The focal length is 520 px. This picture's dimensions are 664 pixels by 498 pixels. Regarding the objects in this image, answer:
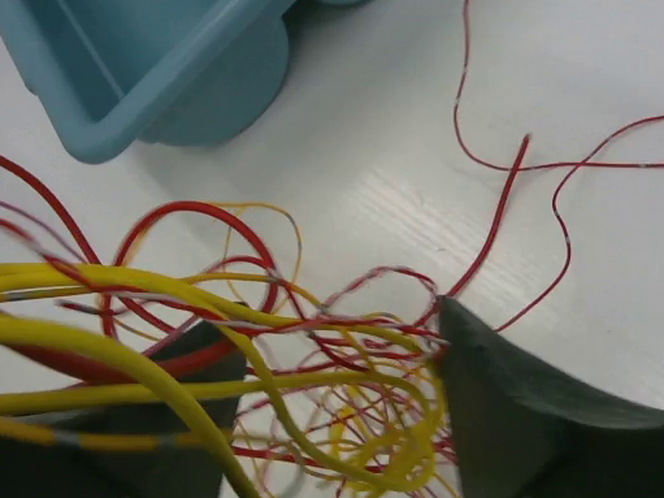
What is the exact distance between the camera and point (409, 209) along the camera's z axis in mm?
272

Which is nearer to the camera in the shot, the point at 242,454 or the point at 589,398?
the point at 589,398

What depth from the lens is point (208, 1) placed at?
0.366m

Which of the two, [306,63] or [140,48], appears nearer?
[306,63]

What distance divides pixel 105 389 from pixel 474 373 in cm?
6.4

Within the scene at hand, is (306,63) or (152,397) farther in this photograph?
(306,63)

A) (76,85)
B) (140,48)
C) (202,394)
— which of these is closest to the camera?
(202,394)

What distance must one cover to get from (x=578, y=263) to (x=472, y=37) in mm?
139

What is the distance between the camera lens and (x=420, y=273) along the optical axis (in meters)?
0.262

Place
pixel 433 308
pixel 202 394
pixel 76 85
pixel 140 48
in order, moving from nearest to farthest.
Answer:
1. pixel 202 394
2. pixel 433 308
3. pixel 76 85
4. pixel 140 48

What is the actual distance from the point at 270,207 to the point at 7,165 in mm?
259

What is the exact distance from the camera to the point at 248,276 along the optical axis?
300mm

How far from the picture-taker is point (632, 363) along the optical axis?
211mm

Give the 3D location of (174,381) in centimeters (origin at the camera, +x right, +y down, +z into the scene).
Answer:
(-2.5, 2.1, 8.4)

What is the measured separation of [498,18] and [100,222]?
0.294 m

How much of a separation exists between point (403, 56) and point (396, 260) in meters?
0.122

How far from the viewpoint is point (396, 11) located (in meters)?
0.306

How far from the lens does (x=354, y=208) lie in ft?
0.942

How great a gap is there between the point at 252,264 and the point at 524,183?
159 millimetres

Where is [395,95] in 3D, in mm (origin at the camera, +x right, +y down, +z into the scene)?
(37, -88, 293)

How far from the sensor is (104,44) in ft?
1.185

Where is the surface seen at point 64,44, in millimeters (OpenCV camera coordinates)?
(-157, -120, 306)

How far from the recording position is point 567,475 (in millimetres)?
54
